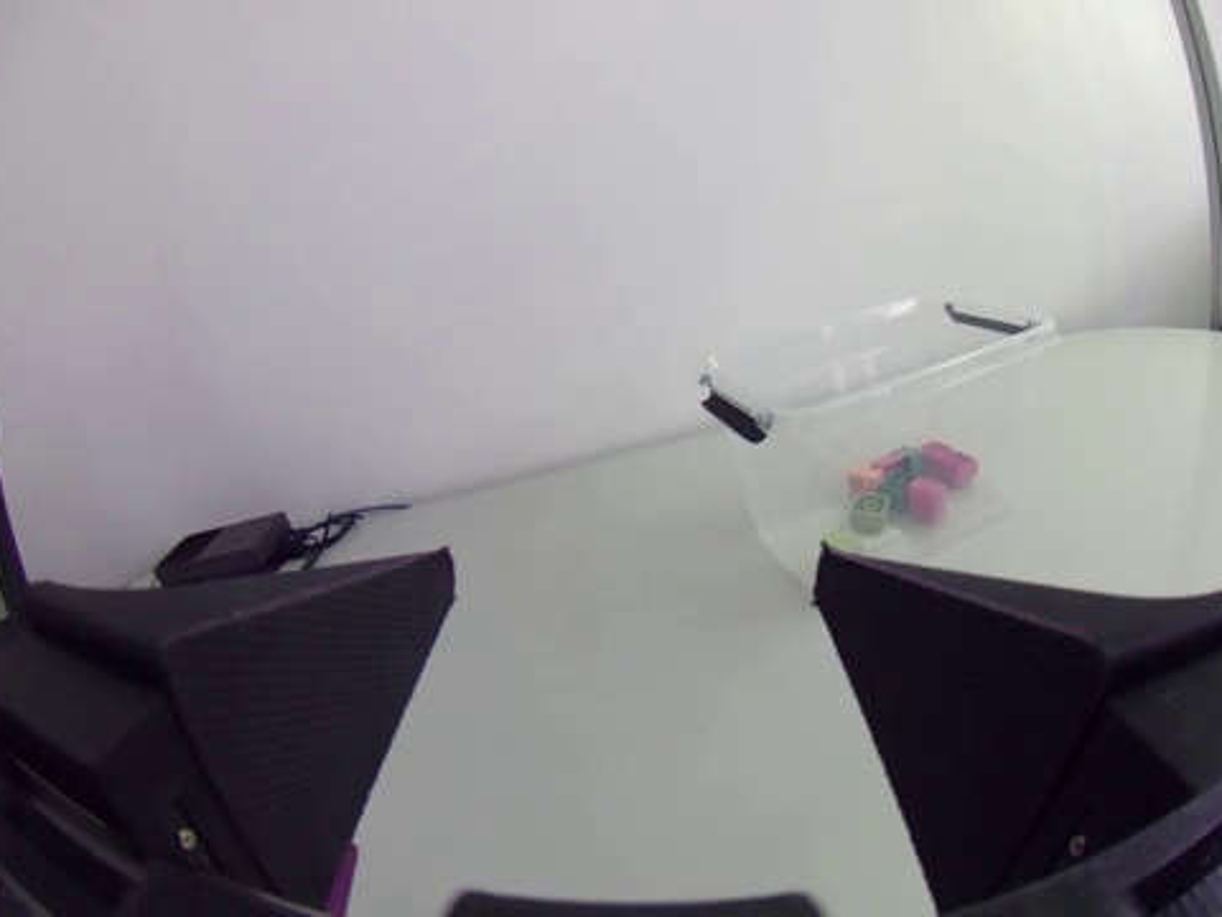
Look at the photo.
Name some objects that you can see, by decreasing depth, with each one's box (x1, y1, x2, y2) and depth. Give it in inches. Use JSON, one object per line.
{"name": "green block", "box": [850, 492, 891, 535], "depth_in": 16.8}
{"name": "pink block", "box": [906, 479, 947, 525], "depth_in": 16.7}
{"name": "pink block", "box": [922, 443, 978, 489], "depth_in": 16.0}
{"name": "clear plastic bin", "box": [700, 298, 1059, 586], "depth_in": 14.3}

